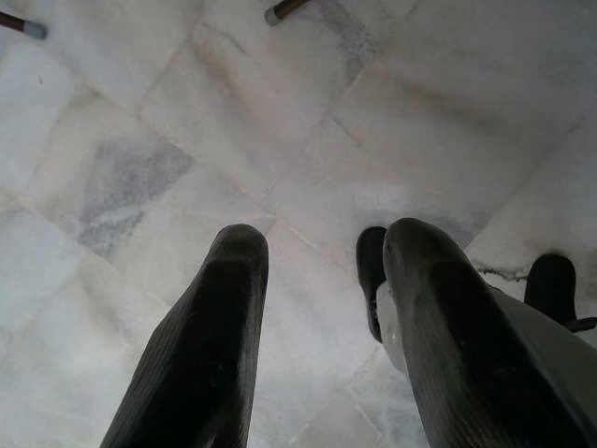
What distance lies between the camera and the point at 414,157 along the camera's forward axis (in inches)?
24.76

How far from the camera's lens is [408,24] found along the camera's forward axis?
623 mm

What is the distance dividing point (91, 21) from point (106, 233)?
1.261 feet

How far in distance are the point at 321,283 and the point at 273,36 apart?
43.2 cm

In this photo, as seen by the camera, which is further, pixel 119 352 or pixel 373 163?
pixel 119 352

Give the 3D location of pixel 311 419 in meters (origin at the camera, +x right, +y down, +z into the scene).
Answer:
(0.022, 0.345, 0.663)

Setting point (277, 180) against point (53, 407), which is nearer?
point (277, 180)

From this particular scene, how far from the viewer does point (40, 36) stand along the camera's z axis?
68.4cm

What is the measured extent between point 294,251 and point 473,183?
318 millimetres

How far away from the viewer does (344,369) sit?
651 millimetres

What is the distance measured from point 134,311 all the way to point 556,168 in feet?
2.513

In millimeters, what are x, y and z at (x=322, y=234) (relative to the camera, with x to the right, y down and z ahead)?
(40, 18, 645)

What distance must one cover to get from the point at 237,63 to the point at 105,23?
0.834ft

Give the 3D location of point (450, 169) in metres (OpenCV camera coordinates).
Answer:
(0.252, -0.090, 0.624)

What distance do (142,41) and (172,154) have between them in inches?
8.37

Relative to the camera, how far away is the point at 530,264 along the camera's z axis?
617mm

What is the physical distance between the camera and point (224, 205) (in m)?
0.659

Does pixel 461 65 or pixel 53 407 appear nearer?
pixel 461 65

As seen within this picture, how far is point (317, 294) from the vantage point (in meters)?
0.650

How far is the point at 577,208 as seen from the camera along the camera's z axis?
60.5 cm

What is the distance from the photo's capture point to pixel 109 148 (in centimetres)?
67.5
